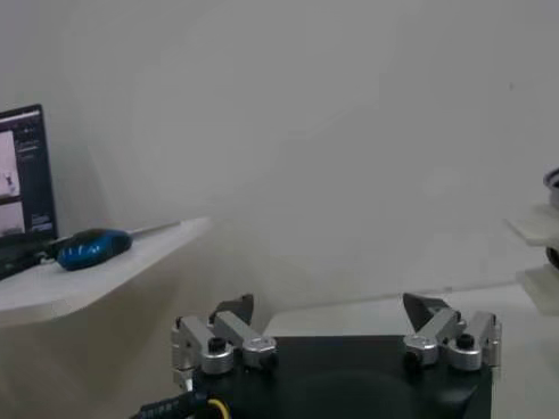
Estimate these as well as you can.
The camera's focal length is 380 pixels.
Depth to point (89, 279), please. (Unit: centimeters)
39 cm
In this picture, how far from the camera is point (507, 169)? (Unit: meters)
0.58 m
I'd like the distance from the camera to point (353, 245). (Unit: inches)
27 in
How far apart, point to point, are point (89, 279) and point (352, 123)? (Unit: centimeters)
46 cm
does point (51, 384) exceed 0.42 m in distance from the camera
yes
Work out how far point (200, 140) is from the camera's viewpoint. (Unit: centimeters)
72 cm
